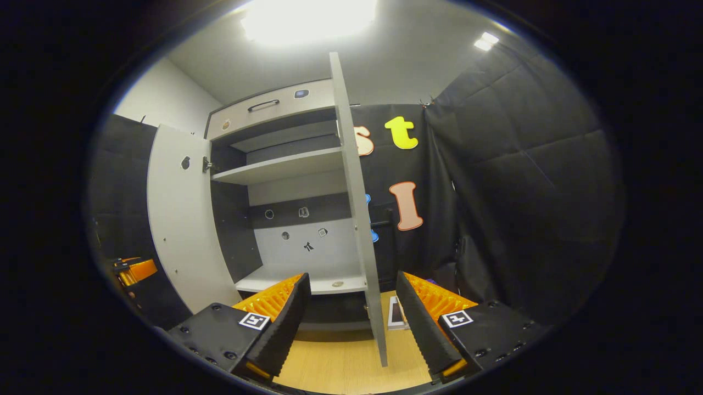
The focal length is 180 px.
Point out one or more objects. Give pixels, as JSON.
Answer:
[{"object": "wooden floor", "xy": [340, 367]}]

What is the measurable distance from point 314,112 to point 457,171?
2.637 ft

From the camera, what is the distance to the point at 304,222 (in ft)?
2.272

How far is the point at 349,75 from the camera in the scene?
1.046m

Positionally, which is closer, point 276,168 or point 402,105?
point 276,168

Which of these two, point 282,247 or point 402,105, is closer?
point 282,247

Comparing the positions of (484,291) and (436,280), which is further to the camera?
(436,280)

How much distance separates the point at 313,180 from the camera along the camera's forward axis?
69.6 cm

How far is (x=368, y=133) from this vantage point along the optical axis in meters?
0.995

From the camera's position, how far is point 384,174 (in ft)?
3.196

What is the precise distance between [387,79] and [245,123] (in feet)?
3.929

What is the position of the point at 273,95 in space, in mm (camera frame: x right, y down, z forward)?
(-261, -397, 435)

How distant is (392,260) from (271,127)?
3.091 feet

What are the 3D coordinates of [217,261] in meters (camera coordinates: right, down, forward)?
(-0.430, 0.217, 0.407)

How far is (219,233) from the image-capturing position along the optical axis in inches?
17.91

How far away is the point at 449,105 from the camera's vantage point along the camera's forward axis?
0.769m

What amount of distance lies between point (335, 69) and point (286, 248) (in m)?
0.719

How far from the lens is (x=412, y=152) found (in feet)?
3.320
